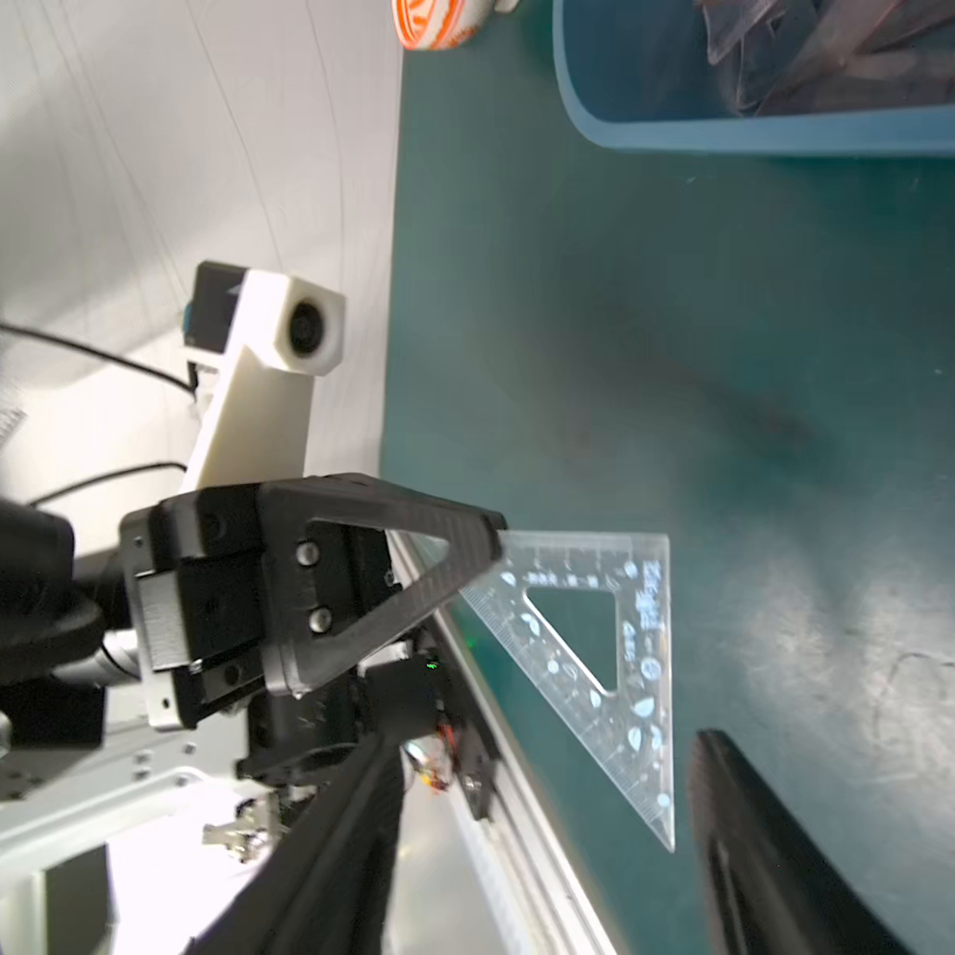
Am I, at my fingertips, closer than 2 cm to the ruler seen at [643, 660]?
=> No.
